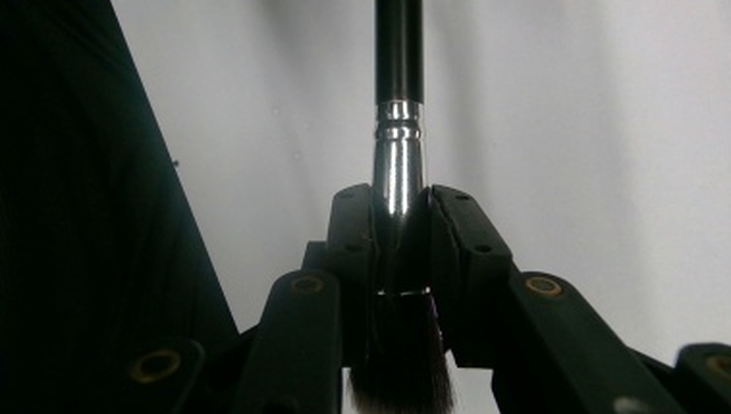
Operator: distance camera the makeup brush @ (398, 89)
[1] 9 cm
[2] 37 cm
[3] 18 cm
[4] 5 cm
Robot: [1]
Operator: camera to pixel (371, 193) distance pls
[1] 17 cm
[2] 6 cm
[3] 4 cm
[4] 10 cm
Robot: [4]
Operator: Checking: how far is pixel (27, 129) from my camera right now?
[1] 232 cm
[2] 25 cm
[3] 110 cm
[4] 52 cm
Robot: [2]
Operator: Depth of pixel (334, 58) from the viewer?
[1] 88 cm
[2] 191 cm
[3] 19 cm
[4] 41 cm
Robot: [3]
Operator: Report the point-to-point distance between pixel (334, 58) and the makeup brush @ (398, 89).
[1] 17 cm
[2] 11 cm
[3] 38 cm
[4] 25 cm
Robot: [2]
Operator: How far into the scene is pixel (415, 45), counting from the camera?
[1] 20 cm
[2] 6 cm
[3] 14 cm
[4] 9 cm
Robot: [4]
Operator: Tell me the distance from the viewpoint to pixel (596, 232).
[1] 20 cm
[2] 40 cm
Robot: [1]
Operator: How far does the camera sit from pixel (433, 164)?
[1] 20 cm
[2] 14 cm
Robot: [1]
